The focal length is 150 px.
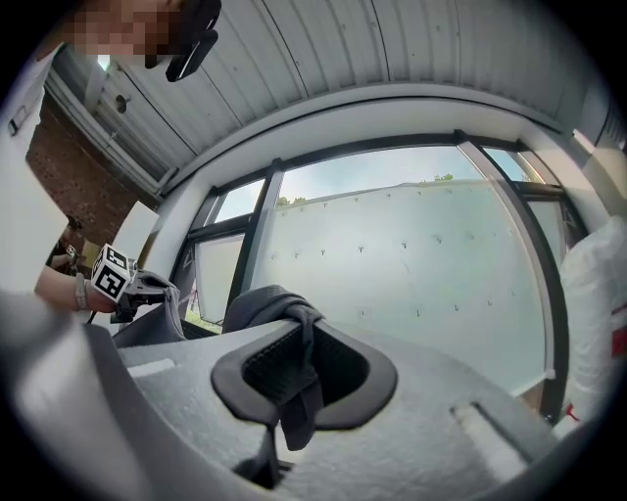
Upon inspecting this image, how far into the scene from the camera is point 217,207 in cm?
150.5

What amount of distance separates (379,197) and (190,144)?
6.913ft

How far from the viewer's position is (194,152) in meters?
1.365

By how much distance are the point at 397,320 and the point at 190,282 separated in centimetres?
162.3

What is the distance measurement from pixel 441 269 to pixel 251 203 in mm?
1381

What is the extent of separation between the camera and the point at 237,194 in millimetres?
1424

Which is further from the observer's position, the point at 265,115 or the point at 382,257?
the point at 265,115

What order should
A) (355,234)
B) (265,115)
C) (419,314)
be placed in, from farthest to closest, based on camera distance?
(265,115) → (355,234) → (419,314)

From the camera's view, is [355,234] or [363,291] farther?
[355,234]

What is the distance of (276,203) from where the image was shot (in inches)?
42.43

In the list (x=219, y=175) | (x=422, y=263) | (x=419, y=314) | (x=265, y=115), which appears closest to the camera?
(x=419, y=314)

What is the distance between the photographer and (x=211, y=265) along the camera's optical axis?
1097 mm

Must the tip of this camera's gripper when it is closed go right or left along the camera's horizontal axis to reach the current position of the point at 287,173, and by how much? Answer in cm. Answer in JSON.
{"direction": "left", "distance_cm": 19.0}

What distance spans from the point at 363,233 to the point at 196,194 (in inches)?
66.88

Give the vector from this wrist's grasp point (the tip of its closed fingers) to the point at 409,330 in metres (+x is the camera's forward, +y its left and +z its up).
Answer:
(0.361, -0.396, -0.267)

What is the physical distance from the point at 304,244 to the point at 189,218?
1.305 m

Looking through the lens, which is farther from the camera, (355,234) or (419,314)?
(355,234)

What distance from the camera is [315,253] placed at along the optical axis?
2.502 feet

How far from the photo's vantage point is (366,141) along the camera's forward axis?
1021 millimetres

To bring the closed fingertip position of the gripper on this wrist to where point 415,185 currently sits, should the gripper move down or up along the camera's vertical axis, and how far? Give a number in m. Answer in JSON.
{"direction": "up", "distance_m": 0.429}

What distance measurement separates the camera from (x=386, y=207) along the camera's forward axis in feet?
2.442

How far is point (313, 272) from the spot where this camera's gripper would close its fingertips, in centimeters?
61.8

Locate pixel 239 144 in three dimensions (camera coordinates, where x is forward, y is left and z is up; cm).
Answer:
(115.9, 66.1, 98.1)

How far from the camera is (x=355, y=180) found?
3.048 ft

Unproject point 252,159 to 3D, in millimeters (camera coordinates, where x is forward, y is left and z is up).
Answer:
(1248, 547, 843)

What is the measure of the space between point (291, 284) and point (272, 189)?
0.739 m

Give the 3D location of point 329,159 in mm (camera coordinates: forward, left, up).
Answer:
(1128, -168, 746)
